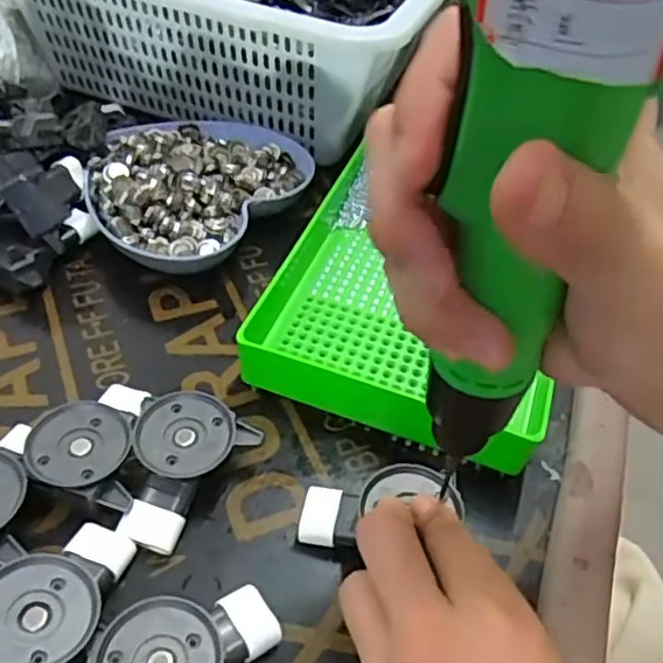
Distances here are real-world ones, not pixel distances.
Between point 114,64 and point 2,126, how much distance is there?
11.7 centimetres

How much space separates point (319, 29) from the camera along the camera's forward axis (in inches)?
14.95

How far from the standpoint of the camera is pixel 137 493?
11.55 inches

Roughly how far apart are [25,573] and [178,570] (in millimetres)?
61

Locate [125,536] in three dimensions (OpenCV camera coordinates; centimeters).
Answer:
(-8.5, 8.5, 28.4)

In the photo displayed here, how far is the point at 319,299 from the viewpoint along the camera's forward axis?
385mm

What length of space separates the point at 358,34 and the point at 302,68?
0.05 meters

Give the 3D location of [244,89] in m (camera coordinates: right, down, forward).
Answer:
(-0.057, -0.159, 0.452)

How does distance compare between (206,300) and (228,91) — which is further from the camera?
(228,91)

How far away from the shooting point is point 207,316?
1.278ft

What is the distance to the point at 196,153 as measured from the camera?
440 millimetres

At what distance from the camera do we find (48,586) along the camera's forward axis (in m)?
0.25

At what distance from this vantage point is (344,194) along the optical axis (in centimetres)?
44.3

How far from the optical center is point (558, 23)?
0.12m

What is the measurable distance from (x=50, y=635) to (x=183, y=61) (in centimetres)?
35.3

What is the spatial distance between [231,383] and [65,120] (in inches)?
8.58

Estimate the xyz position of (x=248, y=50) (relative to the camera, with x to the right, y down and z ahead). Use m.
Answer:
(-0.051, -0.172, 0.422)

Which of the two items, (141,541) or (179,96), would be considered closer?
(141,541)

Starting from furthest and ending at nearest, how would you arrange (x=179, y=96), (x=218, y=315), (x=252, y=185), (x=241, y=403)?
(x=179, y=96), (x=252, y=185), (x=218, y=315), (x=241, y=403)

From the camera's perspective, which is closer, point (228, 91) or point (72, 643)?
point (72, 643)

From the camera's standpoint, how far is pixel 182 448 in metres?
0.30

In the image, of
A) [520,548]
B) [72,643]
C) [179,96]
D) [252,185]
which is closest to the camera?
[72,643]

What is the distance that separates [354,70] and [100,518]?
0.927 feet
